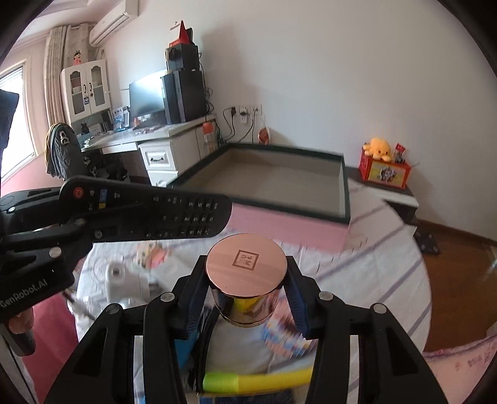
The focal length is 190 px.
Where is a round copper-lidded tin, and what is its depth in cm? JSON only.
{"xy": [245, 267], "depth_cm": 10.0}
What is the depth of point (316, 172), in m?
0.412
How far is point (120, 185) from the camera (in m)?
0.102
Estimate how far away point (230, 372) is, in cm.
12.7
